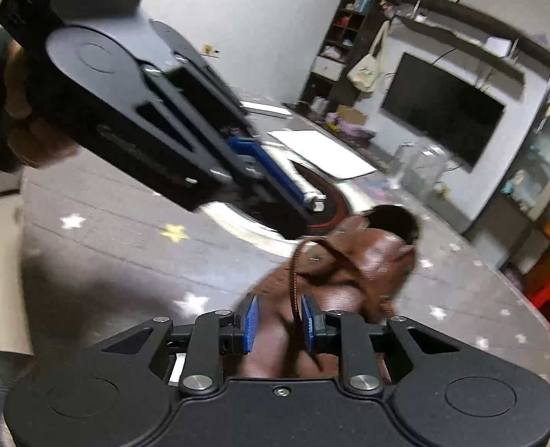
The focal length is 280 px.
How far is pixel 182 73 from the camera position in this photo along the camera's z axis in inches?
5.18

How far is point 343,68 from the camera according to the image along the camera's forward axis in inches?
89.02

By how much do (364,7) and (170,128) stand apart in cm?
281.6

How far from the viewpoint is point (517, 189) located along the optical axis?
4.474 feet

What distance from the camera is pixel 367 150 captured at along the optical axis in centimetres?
223.8

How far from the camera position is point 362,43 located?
211.0cm

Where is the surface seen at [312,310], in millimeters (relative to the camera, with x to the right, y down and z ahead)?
(16, 36, 113)

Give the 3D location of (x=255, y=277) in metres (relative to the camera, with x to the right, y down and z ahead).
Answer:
(-0.018, 0.050, 0.260)

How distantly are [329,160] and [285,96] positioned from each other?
7.474 ft

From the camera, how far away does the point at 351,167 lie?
22.96 inches

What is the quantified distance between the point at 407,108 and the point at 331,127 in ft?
2.392

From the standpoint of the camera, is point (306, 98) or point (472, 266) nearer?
point (472, 266)

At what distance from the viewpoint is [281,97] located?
8.375 ft

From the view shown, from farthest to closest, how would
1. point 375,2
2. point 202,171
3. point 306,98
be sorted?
1. point 306,98
2. point 375,2
3. point 202,171

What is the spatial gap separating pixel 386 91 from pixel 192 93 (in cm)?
267.6

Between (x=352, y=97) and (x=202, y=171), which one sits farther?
(x=352, y=97)

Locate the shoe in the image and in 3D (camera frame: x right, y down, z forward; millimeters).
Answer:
(373,251), at (69, 20, 191)

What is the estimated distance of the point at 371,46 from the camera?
216.0 centimetres

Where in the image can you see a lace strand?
(292, 288)
